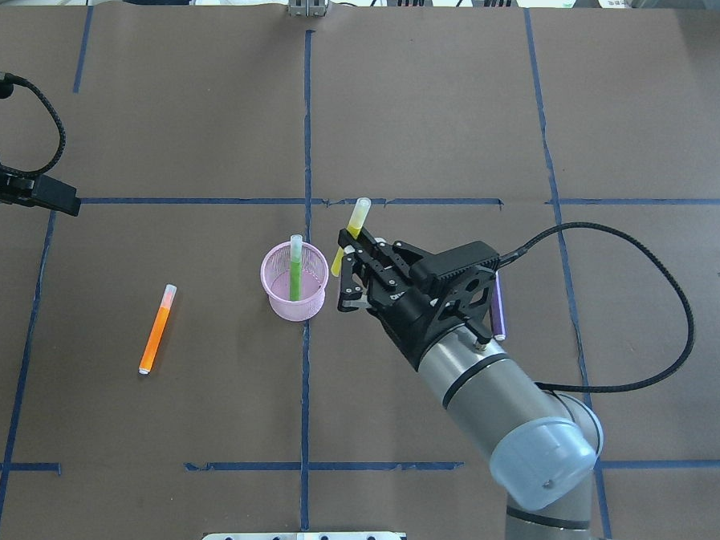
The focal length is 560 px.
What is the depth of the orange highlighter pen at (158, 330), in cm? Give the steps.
Edge pixels: (143, 375), (173, 284)
True span ≈ 13.7 cm
Apparent span = √((173 − 143)² + (375 − 284)²) = 96 px
Distance from the camera = focal length × true span / apparent span = 560 × 13.7 / 96 = 79.9 cm
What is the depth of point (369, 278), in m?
0.59
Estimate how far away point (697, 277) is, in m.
0.86
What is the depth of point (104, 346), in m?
0.81
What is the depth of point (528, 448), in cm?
43.7
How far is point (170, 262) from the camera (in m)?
0.86
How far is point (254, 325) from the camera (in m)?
0.82
